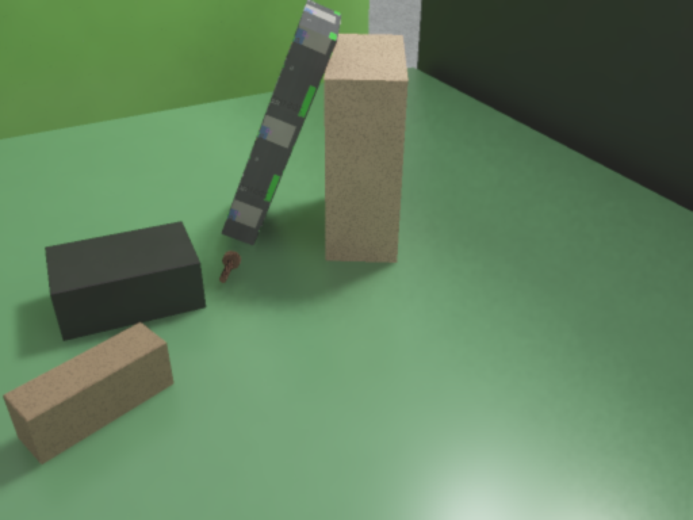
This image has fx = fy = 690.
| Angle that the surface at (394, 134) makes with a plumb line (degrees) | 0 |
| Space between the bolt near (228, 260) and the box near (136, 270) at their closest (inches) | 0.6 |
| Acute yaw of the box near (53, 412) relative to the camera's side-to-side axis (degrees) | 47 |
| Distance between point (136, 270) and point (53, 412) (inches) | 5.0 |
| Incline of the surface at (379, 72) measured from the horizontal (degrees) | 0 |
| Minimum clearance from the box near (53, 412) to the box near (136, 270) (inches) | 1.8 |
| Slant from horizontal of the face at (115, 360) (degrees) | 1 |
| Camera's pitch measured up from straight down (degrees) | 56 |
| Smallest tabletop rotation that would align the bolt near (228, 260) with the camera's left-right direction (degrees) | 84 |
